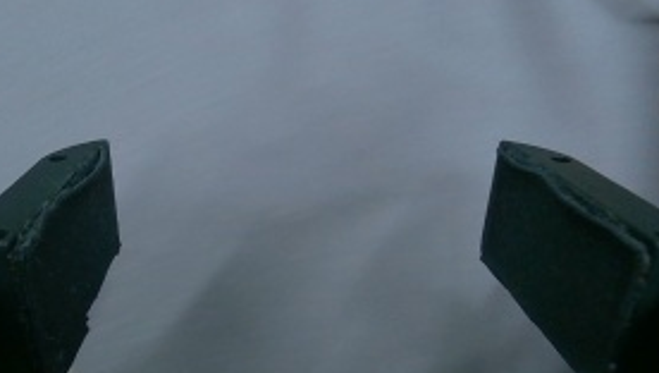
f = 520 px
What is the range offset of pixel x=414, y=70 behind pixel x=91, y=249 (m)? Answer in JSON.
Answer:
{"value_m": 0.083}
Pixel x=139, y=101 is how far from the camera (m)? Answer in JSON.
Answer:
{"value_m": 0.154}
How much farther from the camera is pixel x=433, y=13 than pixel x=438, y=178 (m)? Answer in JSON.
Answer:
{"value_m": 0.033}
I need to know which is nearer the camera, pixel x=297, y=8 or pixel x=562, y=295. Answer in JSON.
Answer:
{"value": "pixel x=562, y=295"}
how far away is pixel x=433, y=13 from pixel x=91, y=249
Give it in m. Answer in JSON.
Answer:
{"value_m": 0.143}
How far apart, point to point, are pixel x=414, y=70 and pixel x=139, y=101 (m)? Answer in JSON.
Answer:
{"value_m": 0.088}
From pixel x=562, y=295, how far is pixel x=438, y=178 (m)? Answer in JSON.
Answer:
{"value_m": 0.066}
